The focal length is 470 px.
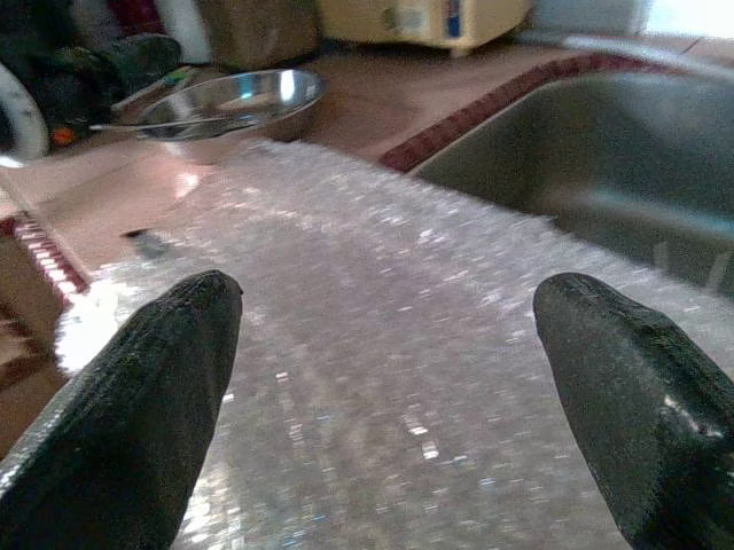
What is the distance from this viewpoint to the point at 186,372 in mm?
72

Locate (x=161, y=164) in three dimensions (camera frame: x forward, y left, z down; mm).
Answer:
(400, 180, -93)

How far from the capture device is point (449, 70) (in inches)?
18.63

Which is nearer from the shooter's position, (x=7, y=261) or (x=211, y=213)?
(x=211, y=213)

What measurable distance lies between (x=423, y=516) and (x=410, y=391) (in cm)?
3.8

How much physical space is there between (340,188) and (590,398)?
0.635 ft

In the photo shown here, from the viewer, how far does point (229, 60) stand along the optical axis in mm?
551

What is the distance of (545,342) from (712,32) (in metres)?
0.514

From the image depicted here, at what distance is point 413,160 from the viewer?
1.161ft

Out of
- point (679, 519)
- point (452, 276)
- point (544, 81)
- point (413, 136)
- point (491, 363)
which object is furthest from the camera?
point (544, 81)

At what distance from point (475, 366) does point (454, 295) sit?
3.5cm

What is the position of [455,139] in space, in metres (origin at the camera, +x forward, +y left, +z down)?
(0.382, -0.074, -0.109)

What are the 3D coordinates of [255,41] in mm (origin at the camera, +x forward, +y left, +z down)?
(515, 126, -258)

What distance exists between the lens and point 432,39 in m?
0.470

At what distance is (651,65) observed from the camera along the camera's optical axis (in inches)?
16.28

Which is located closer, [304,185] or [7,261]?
[304,185]

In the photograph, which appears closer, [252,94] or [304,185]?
[304,185]

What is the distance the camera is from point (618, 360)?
2.74 inches

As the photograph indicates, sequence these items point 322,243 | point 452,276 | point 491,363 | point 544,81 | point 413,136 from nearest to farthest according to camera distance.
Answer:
point 491,363
point 452,276
point 322,243
point 413,136
point 544,81

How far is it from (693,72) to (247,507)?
470mm

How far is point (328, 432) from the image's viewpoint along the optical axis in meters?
0.148

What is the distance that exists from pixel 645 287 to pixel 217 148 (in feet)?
1.011

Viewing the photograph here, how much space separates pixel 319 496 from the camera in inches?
5.32
